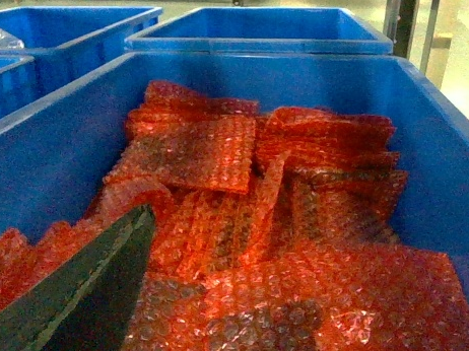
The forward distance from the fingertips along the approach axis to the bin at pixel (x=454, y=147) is 17.3 cm.
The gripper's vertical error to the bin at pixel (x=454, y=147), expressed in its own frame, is 9.3 cm down.
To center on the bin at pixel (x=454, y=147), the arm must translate right.
